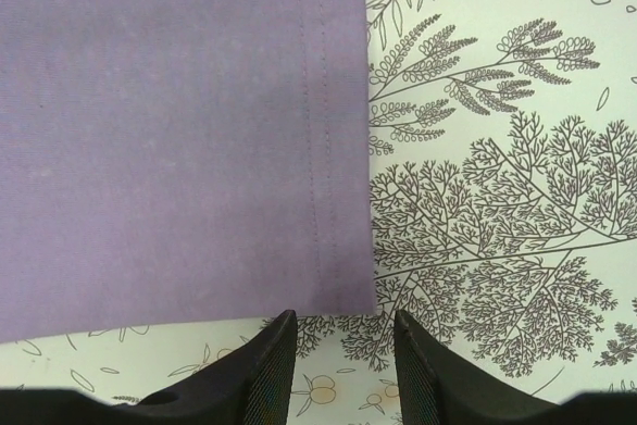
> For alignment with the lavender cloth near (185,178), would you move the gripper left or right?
Hmm, left.
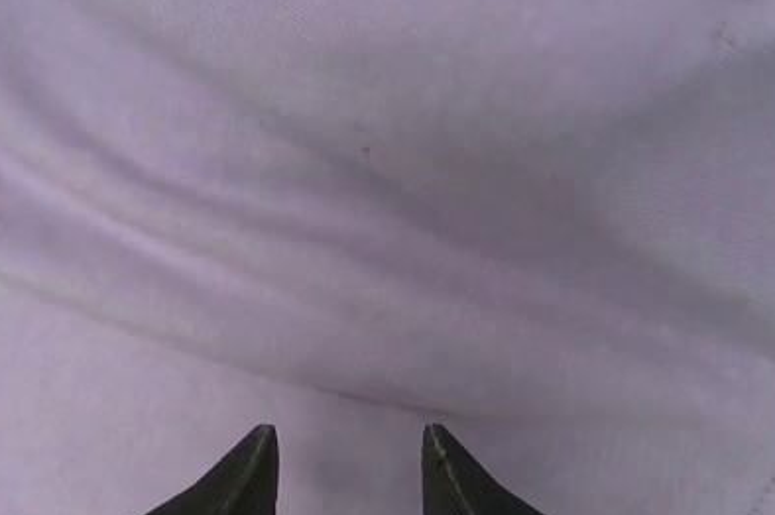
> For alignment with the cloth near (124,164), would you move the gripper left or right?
Hmm, left.
